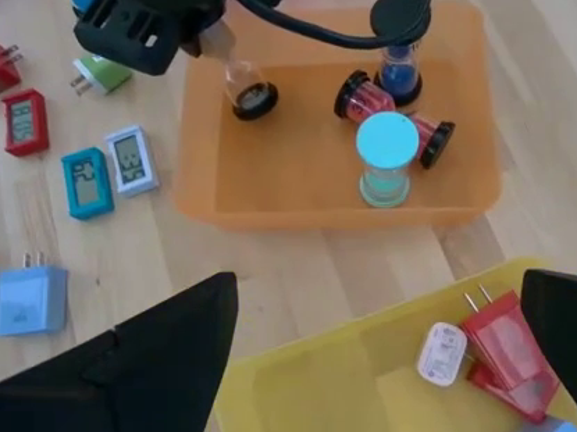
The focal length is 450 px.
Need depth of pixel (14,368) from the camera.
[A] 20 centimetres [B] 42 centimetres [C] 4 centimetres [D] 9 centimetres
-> B
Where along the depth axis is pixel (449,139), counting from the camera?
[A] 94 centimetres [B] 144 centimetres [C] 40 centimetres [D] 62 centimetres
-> C
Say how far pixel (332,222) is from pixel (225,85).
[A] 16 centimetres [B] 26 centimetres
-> A
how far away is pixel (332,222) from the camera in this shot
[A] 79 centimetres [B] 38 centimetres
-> B
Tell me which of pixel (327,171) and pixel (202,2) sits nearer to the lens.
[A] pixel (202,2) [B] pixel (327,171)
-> A
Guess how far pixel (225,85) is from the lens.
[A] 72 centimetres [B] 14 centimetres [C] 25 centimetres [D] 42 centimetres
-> D
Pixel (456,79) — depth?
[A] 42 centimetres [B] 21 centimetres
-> A
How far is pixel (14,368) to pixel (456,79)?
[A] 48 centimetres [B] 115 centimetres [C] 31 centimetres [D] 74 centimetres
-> A
